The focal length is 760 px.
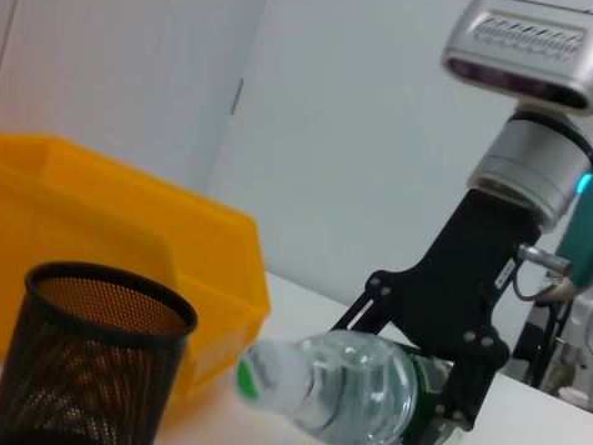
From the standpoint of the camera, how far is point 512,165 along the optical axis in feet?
1.397

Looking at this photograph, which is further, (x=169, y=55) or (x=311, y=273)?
(x=311, y=273)

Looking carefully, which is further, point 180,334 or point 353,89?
point 353,89

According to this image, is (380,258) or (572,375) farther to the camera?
(572,375)

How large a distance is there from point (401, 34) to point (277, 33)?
14.3 centimetres

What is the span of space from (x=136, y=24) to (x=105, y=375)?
15.80 inches

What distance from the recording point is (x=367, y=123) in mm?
868

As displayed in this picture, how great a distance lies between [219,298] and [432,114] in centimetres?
39.5

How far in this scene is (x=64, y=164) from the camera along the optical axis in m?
0.587

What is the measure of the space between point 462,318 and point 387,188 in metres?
0.475

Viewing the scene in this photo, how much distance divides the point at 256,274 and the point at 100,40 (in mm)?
232

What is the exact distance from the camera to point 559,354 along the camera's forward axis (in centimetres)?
248.1

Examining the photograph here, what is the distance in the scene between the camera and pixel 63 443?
341 millimetres

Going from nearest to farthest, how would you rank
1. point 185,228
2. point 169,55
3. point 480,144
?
point 185,228
point 169,55
point 480,144

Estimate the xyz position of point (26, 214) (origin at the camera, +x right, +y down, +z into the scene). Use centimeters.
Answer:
(-16.1, -0.5, 45.8)

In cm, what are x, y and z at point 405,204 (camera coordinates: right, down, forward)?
(12.4, -2.1, 86.7)

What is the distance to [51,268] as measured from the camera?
373 millimetres

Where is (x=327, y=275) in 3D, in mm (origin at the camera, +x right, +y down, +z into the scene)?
(37, 63, 902)

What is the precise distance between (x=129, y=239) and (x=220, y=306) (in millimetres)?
139

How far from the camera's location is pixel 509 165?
0.426m

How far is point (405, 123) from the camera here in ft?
2.811

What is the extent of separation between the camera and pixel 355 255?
0.890 metres

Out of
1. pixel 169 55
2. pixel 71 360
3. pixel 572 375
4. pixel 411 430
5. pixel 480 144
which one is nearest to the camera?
pixel 71 360
